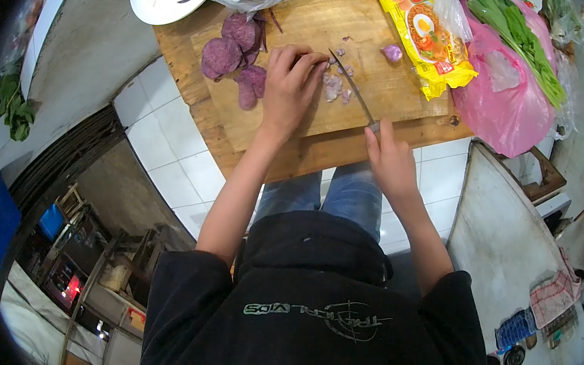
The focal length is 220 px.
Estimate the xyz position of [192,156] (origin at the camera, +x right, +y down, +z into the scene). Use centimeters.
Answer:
(-71.7, -18.4, 145.0)

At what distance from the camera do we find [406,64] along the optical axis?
0.874 feet

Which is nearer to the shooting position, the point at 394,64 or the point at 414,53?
the point at 414,53

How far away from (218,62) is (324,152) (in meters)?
0.25

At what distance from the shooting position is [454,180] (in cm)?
128.0

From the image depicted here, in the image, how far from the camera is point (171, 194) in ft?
5.27

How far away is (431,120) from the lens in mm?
350

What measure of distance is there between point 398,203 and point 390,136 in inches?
4.07

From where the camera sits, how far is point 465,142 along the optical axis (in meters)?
1.12

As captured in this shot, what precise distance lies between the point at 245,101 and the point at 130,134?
1.42 meters

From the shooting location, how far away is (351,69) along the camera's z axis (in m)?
0.29

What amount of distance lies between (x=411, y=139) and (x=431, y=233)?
0.19 metres

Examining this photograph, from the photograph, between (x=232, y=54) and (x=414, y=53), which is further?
(x=232, y=54)

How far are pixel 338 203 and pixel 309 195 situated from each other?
0.09m

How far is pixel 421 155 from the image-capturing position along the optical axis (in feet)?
3.83

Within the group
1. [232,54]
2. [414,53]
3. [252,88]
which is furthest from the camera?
[252,88]

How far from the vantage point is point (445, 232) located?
1553 millimetres

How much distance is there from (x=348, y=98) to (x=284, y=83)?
114 mm

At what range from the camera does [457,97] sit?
29.1cm

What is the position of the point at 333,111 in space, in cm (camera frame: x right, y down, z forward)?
(6.5, -11.4, 33.3)

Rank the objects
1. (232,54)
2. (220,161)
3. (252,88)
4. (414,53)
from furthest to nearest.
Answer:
(220,161)
(252,88)
(232,54)
(414,53)

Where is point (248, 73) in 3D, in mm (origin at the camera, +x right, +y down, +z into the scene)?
(-68, -162, 294)
